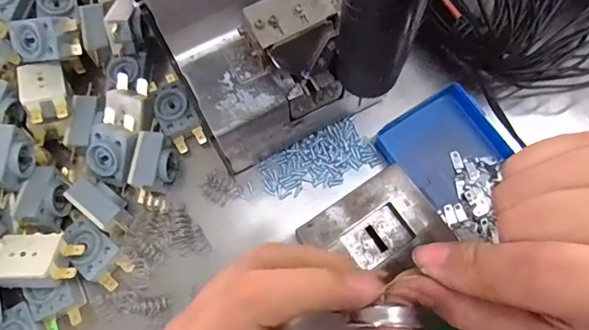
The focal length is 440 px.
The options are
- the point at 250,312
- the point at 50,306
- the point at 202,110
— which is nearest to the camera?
the point at 250,312

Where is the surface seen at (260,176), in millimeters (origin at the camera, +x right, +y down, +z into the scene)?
(-24, 8, 310)

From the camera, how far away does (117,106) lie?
29.5 cm

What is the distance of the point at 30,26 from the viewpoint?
11.19 inches

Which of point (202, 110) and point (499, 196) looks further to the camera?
point (202, 110)

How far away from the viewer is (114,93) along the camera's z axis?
29.9 centimetres

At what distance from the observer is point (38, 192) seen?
0.279m

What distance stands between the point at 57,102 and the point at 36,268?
104mm

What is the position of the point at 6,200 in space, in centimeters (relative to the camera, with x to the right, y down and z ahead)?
(-18.1, 2.2, 27.9)

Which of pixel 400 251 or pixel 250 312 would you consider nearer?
pixel 250 312

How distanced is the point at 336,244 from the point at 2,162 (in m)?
0.207

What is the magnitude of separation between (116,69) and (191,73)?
3.86 inches

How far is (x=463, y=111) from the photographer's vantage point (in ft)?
1.023

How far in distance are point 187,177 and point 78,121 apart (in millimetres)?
81

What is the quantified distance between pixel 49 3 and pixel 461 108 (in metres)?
0.299

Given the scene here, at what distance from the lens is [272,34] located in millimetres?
225

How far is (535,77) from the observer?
0.297 meters

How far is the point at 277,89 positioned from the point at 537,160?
133mm

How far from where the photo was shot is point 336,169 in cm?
30.8

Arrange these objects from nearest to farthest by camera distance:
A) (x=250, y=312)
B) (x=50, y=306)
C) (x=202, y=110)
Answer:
(x=250, y=312) < (x=202, y=110) < (x=50, y=306)

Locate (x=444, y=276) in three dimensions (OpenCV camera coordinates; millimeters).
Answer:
(50, 37, 147)

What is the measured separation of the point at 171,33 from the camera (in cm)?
23.6

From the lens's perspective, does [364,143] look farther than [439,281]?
Yes
